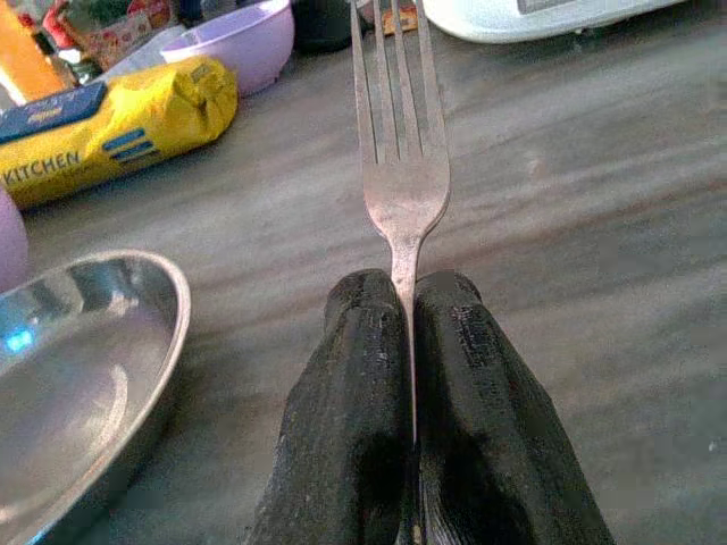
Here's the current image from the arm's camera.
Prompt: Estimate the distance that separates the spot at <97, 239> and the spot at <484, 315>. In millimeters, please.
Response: 301 millimeters.

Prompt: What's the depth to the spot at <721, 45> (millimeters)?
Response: 243 millimeters.

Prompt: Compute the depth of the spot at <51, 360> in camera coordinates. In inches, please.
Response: 8.2 inches.

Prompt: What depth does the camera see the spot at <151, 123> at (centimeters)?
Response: 32.5 centimeters.

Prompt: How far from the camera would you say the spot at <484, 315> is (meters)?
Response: 0.076 meters.

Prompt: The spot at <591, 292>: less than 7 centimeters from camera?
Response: Nope.

